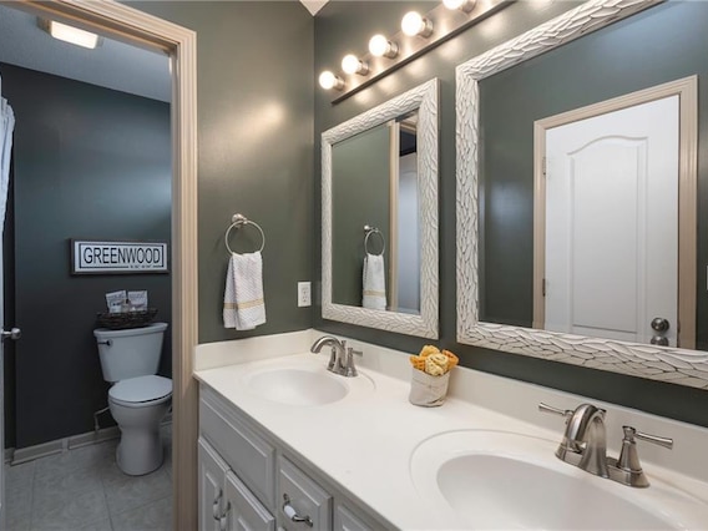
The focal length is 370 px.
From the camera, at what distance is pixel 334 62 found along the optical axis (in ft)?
5.23

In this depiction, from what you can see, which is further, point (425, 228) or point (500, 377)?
point (425, 228)

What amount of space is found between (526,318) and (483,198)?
356 mm

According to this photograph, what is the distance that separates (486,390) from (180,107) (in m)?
1.43

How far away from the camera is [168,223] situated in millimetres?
2666

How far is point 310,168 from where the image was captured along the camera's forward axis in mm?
1730

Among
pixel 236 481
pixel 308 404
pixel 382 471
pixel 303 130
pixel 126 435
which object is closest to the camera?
pixel 382 471

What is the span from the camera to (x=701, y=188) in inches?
29.0

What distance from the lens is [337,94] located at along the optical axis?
1.59m

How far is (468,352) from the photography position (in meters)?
1.12

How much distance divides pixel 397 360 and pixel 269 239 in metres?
0.75

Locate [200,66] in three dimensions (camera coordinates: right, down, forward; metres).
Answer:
(-0.60, -0.77, 1.41)

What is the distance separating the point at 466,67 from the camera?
110 centimetres

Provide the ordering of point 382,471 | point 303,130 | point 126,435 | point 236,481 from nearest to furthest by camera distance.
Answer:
point 382,471 → point 236,481 → point 303,130 → point 126,435

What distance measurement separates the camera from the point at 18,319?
211cm

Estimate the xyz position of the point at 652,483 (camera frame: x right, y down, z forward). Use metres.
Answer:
(0.57, 0.41, 0.72)

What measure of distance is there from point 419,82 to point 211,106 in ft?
2.65

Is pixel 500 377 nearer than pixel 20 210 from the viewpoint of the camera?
Yes

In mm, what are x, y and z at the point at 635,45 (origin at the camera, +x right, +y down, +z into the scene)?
(608, -477, 814)

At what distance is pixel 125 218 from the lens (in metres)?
2.48

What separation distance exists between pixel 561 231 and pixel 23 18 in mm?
2507

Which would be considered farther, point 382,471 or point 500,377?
point 500,377

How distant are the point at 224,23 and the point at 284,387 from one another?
1484mm
